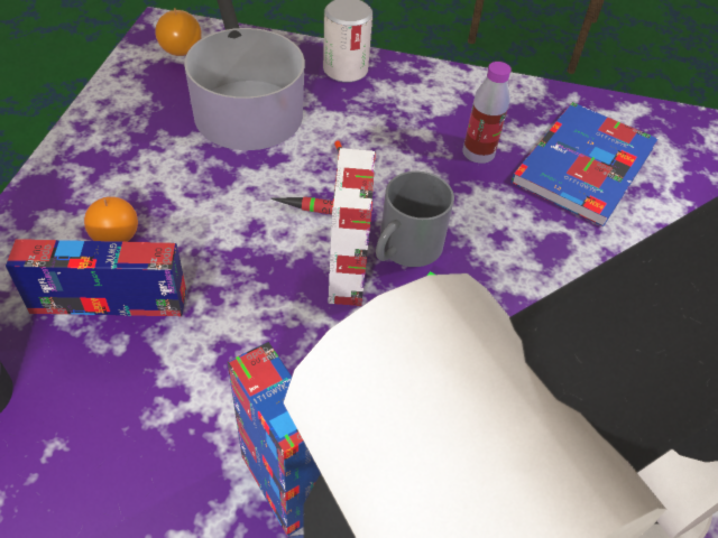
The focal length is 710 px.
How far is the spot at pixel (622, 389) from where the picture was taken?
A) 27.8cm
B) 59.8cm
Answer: A
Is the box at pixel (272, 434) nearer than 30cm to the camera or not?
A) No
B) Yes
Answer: A
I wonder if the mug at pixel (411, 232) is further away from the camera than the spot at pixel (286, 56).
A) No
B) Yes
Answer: A
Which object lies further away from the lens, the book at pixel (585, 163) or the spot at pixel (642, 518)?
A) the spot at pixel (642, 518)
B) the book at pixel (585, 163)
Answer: B
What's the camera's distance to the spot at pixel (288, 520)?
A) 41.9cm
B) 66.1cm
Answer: B
